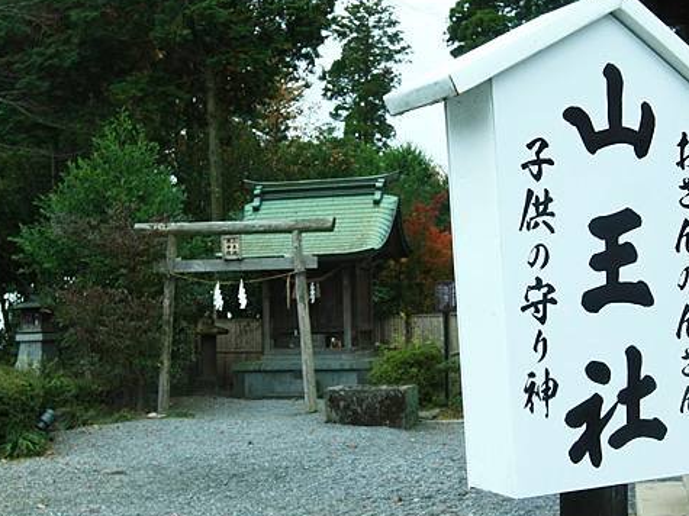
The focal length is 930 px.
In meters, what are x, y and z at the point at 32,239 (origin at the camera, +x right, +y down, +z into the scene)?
(-4.21, -0.25, 12.66)

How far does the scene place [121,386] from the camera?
11.7 m

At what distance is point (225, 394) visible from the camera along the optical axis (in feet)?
46.9

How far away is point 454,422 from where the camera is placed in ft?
33.2

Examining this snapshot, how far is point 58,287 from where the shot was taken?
12.1 metres

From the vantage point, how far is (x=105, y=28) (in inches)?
653

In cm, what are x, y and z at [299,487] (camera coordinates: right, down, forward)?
(-31, 161, 653)

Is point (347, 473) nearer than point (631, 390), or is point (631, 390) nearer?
point (631, 390)

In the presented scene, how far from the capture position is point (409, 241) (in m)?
17.4

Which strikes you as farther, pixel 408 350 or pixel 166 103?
pixel 166 103

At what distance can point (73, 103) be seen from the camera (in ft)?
56.7

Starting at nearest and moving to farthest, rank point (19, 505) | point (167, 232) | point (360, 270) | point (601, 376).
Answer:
point (601, 376) < point (19, 505) < point (167, 232) < point (360, 270)

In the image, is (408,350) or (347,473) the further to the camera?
(408,350)

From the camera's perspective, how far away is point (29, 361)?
39.2 feet

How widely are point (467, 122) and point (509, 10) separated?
53.4 feet

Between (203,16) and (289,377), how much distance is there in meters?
6.47

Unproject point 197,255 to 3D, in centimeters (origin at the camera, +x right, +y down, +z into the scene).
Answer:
(-210, -3, 1336)

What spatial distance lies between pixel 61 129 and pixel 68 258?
5287mm

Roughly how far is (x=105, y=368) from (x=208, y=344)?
11.9 ft

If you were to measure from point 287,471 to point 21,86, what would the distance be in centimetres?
1111

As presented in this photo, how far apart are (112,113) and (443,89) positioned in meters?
15.6

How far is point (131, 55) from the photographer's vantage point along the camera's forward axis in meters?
17.3

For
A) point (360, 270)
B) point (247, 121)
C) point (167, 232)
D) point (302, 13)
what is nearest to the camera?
point (167, 232)
